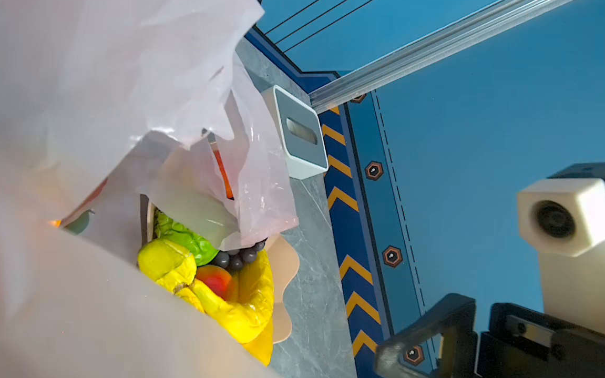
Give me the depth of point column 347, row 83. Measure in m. About 0.917 meters.
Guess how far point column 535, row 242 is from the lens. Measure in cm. Looks like 19.5 centimeters.
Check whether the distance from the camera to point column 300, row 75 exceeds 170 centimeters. No.
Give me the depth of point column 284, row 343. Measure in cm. It's roughly 53.2 centimeters from the lens.
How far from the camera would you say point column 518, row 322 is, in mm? It's roughly 220 millimeters from the lens.
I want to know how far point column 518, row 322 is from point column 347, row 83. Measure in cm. approx 76.8 centimeters
